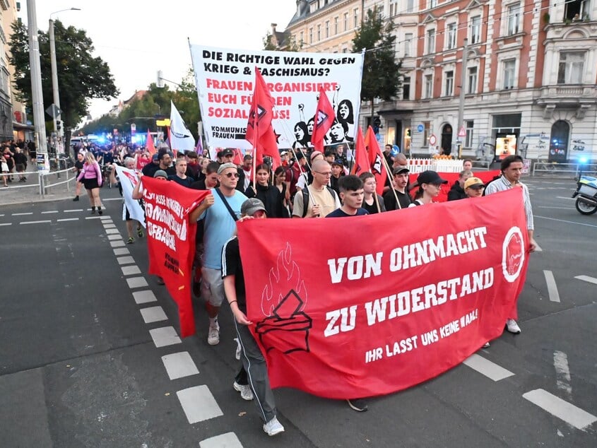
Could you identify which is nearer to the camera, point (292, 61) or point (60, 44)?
point (292, 61)

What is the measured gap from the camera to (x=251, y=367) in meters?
3.42

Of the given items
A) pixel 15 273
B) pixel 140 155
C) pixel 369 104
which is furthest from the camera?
pixel 369 104

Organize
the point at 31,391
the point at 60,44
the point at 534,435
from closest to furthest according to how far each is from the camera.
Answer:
the point at 534,435 → the point at 31,391 → the point at 60,44

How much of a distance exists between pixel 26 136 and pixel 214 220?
277 ft

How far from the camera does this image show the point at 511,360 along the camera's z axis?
4503 millimetres

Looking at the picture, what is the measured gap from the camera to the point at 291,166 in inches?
383

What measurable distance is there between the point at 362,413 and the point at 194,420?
51.4 inches

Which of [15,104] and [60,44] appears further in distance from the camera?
[15,104]

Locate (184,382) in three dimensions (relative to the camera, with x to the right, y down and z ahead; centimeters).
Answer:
(-102, 142, 417)

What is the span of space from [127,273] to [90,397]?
381cm

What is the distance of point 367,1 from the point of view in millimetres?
48080

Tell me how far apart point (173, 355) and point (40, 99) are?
1805cm

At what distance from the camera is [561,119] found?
31.4 meters

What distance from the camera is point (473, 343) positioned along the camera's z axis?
4.53 m

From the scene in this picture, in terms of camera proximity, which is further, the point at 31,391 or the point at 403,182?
the point at 403,182

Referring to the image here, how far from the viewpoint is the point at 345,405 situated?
3754 millimetres

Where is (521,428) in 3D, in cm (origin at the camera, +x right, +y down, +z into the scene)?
(168, 153, 341)

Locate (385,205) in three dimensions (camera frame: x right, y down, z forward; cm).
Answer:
(120, -26, 634)

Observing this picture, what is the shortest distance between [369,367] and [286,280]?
1.05 m

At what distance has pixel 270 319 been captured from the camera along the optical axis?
3.39 meters

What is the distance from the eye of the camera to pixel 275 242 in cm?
347

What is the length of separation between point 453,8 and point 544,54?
1037 cm
